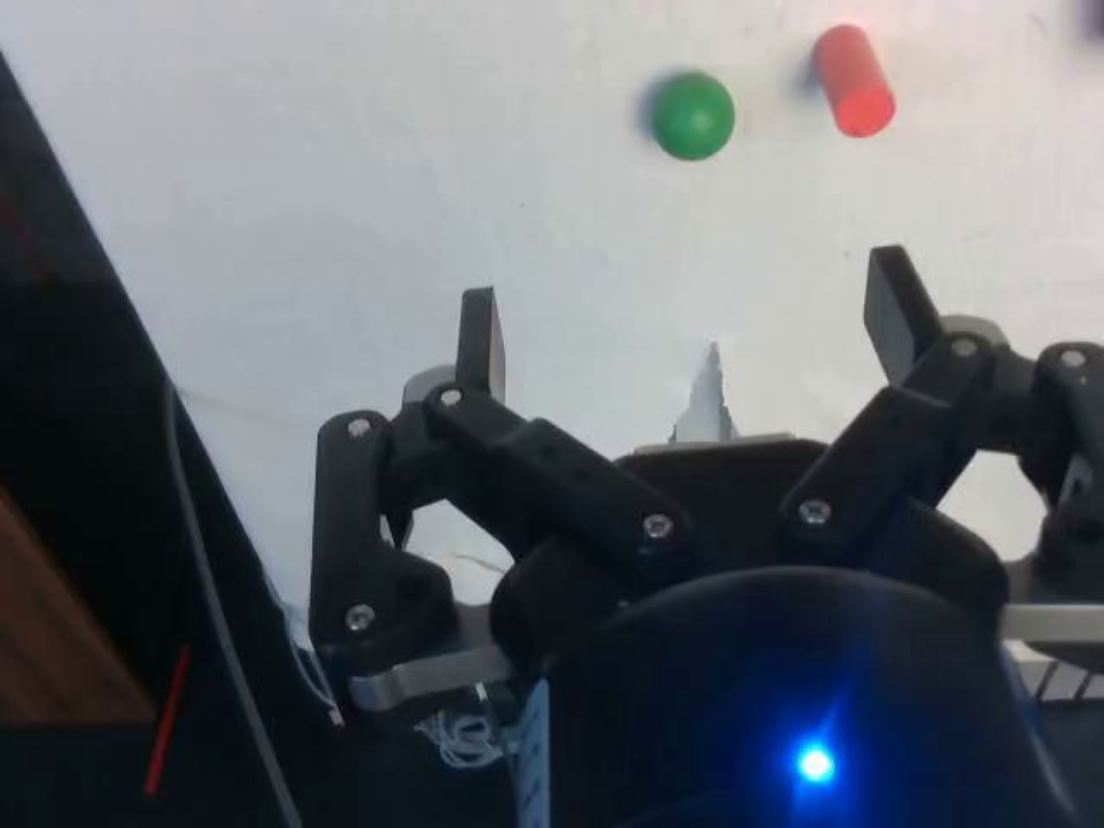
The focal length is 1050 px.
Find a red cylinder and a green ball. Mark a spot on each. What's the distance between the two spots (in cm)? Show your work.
Red cylinder: pixel (853, 78), depth ≈ 50.2 cm
Green ball: pixel (696, 112), depth ≈ 53.2 cm
Gap in the image plane ≈ 7.1 cm
Depth gap = 53.2 - 50.2 = 3.0 cm
Total distance = sqrt(gap in the image plane^2 + depth gap^2) = sqrt(7.1^2 + 3.0^2) = 7.7 cm
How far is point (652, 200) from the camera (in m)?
0.61
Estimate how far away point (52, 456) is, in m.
1.43
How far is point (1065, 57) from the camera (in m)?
0.55
